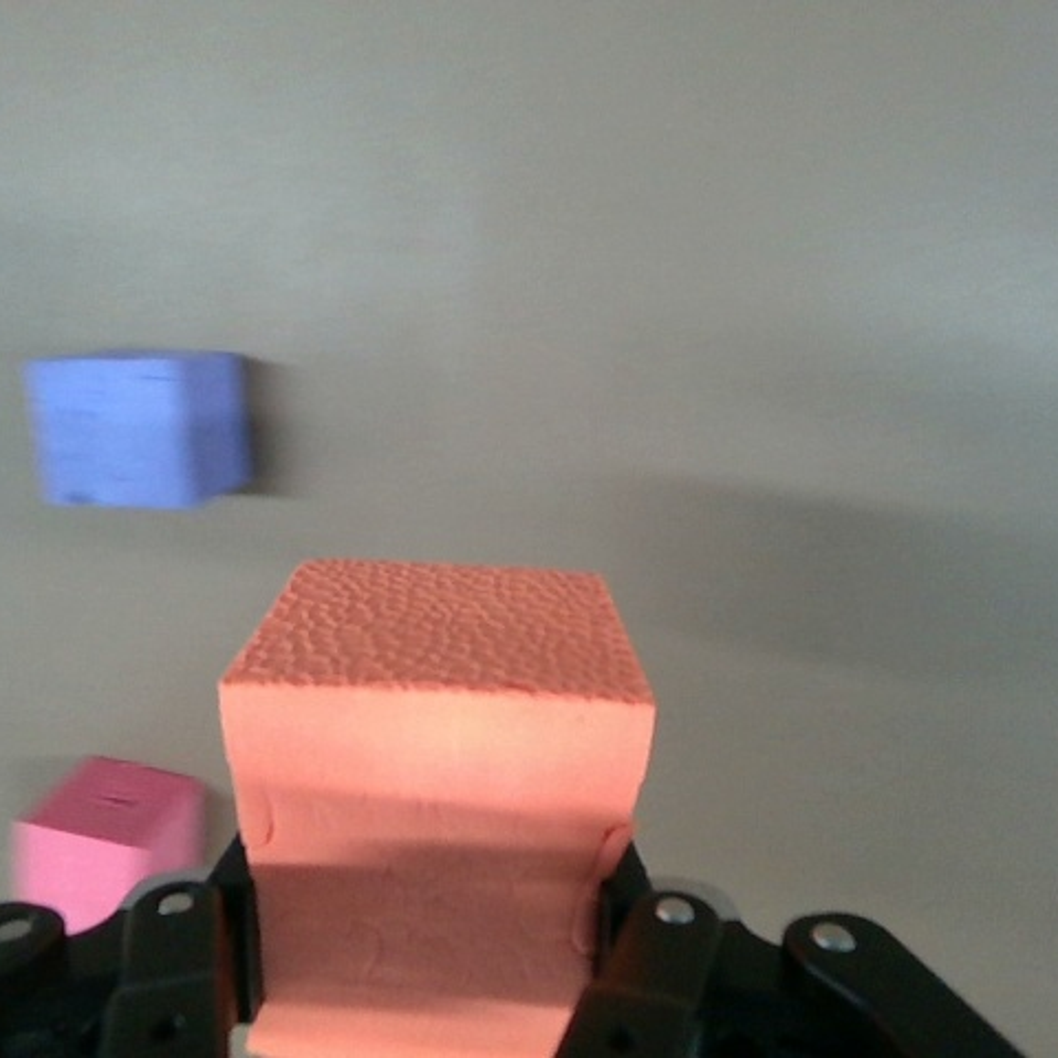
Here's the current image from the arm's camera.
Q1. Claim one: the purple-blue cube at (137, 430) sits left of the block at (433, 794). Claim two: the purple-blue cube at (137, 430) sits right of the block at (433, 794). Which claim is false, the first claim or the second claim?
A1. the second claim

Q2. If the block at (433, 794) slid steadily rightward across the picture while the purple-blue cube at (137, 430) stayed put, would their side-to-side gap shrink at first?
A2. no

Q3. If you moved straight from the lens to each object at the same pace, which trip, to the block at (433, 794) or the purple-blue cube at (137, 430), would be quicker?
A3. the block

Q4. Which side of the photo, bottom or top, should a crop start from so that the purple-blue cube at (137, 430) disappears before the block at (433, 794)?
A4. top

